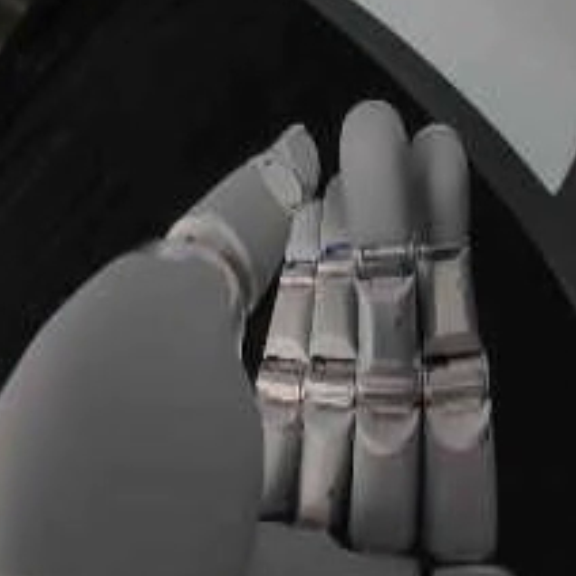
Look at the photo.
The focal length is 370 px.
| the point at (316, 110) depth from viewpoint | 29.1 inches |
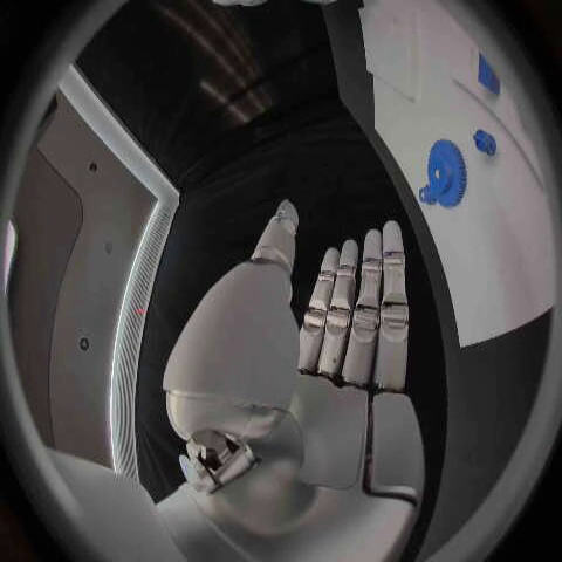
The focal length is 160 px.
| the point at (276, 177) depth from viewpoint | 37.7 inches |
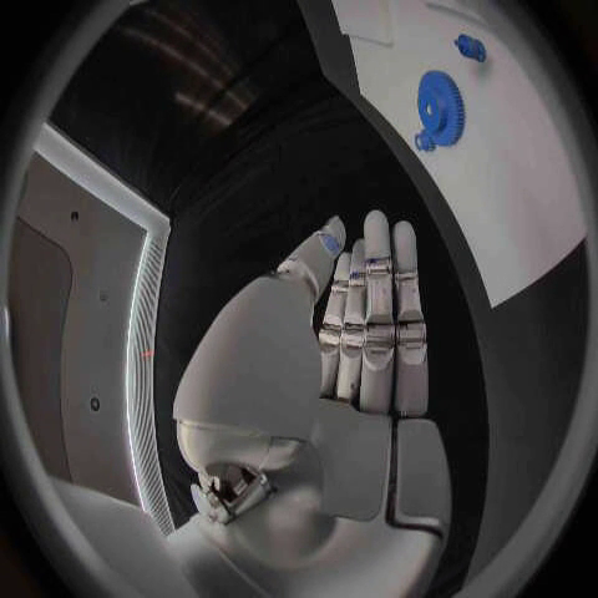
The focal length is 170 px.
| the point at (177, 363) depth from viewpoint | 39.1 inches |
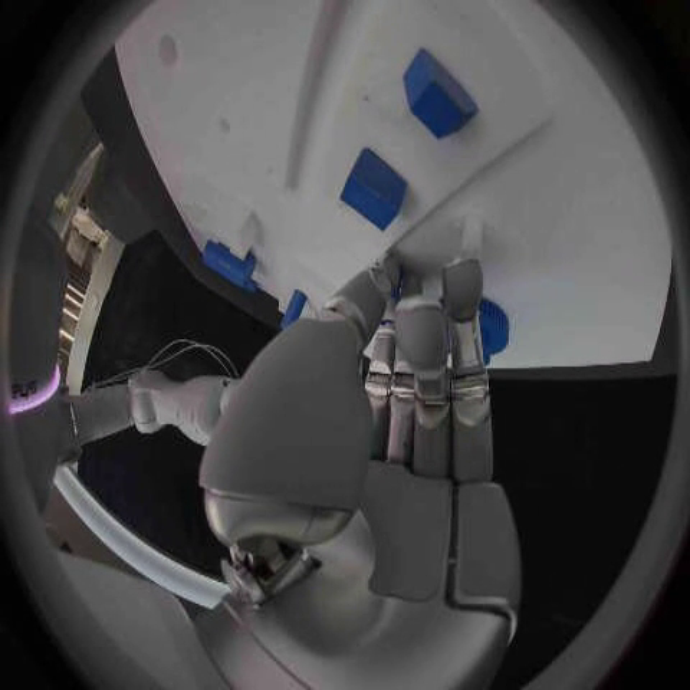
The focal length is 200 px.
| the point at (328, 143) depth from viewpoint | 2.7 inches |
